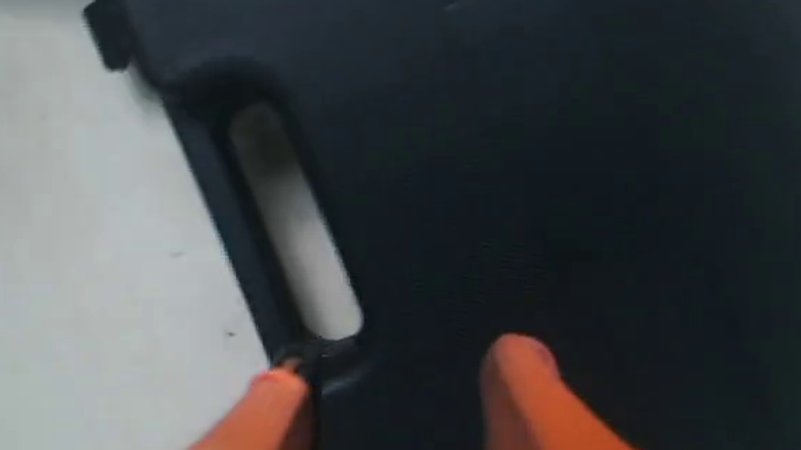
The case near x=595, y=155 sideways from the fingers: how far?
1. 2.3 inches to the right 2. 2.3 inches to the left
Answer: 1.
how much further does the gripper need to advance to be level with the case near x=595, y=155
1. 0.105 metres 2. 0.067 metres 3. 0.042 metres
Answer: 1.
